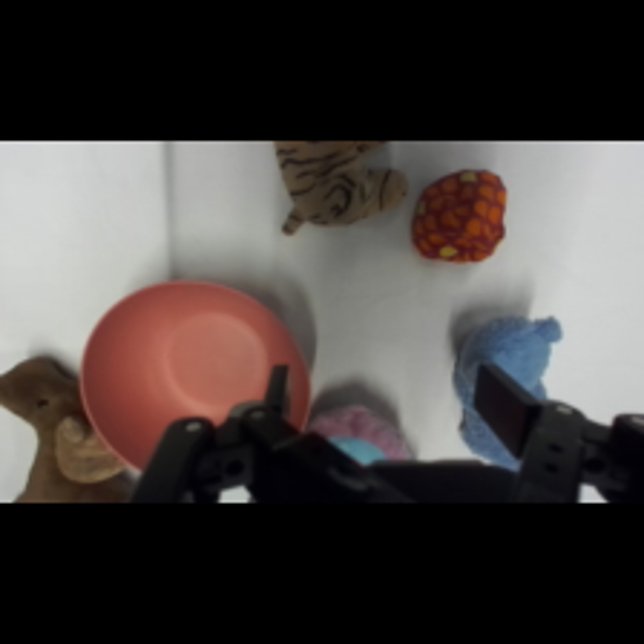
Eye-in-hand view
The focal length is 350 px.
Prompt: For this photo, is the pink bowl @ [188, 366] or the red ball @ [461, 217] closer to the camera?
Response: red ball

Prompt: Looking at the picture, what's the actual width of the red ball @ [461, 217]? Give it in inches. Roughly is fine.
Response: 2

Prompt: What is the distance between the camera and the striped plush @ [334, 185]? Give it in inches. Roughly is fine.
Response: 9

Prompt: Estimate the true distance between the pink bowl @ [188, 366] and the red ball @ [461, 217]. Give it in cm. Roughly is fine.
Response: 26

